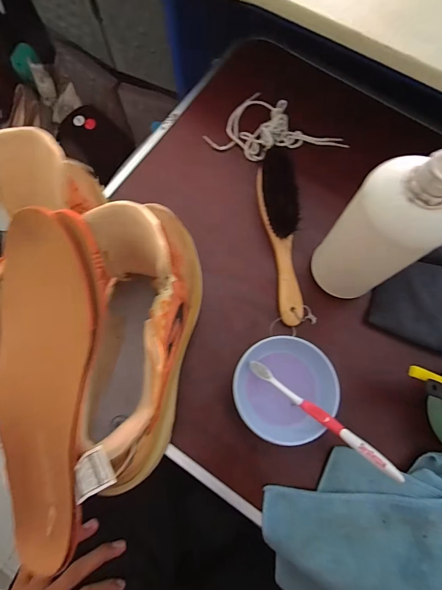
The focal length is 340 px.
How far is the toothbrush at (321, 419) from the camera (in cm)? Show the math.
Opposite edges: (250, 363), (405, 480)
Real span across the line of sight ≈ 20.6 cm
Apparent span = sqrt((405 - 250)^2 + (480 - 363)^2) = 194 px
Distance from the camera = focal length * real span / apparent span = 340 * 20.6 / 194 = 36.1 cm
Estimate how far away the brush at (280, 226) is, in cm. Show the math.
Opposite edges: (273, 147), (289, 327)
Real span across the line of sight ≈ 24.0 cm
Apparent span = sqrt((289 - 273)^2 + (327 - 147)^2) = 181 px
Distance from the camera = focal length * real span / apparent span = 340 * 24.0 / 181 = 45.1 cm
